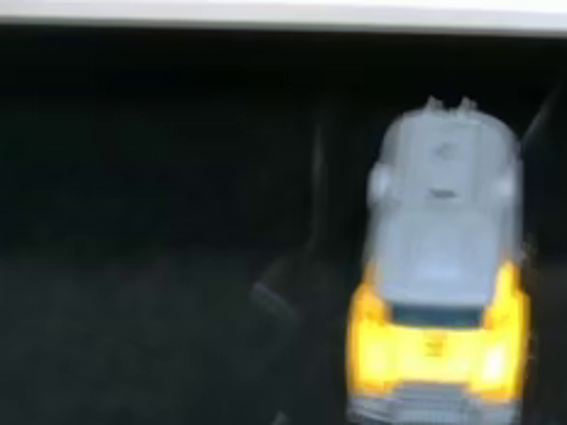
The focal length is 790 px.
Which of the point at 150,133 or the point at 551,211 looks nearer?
the point at 551,211

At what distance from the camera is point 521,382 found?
0.28 meters

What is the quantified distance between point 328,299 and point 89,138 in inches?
5.96

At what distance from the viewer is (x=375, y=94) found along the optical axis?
0.40 metres

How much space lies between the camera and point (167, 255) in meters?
0.35

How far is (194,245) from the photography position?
0.35 metres

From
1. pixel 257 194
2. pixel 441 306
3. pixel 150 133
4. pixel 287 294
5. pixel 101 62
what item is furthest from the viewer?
pixel 101 62

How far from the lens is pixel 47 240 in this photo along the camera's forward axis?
368 mm

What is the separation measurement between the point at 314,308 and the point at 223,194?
0.252 feet

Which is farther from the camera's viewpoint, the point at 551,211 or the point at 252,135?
the point at 252,135

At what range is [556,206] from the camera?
0.34m

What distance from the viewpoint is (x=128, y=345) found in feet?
1.07

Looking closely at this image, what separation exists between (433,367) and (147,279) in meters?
0.14

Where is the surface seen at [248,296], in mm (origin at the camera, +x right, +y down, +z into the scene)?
(-13, 35, 332)

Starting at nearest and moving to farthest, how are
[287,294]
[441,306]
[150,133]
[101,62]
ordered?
[441,306] → [287,294] → [150,133] → [101,62]

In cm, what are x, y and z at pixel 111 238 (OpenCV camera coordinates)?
(-7.1, 1.2, 36.4)

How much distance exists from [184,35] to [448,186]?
23.2cm

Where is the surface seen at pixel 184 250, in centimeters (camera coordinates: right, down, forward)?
(-4.0, 1.7, 35.3)

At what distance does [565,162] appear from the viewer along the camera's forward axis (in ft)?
1.16

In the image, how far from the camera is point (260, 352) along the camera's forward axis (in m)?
0.31

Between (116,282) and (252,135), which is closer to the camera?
(116,282)

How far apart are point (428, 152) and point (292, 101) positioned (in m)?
0.14

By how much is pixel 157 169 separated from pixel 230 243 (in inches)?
2.28
